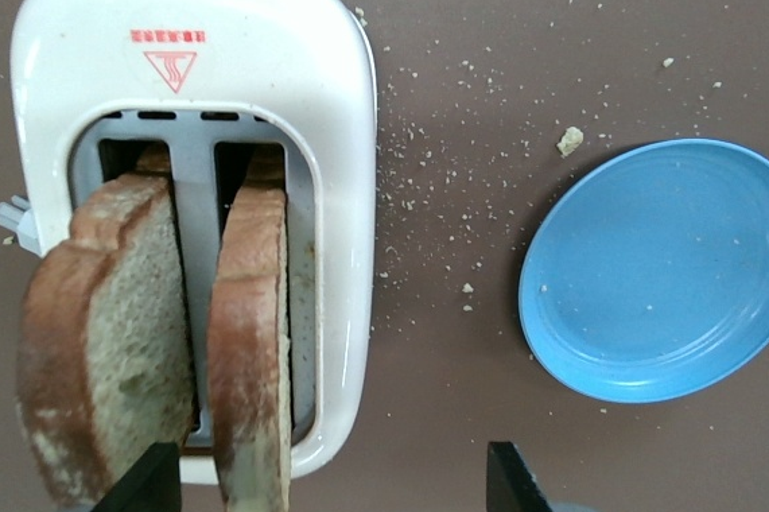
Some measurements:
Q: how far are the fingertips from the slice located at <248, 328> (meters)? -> Distance is 0.056 m.
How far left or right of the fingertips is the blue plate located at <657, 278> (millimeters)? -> My estimate is 219 mm right.
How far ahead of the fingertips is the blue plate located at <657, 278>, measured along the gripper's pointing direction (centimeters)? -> That'd be 21.3 cm.
